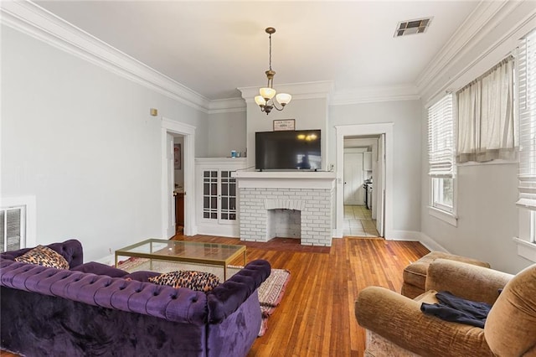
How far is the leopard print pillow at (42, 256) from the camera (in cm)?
193.0
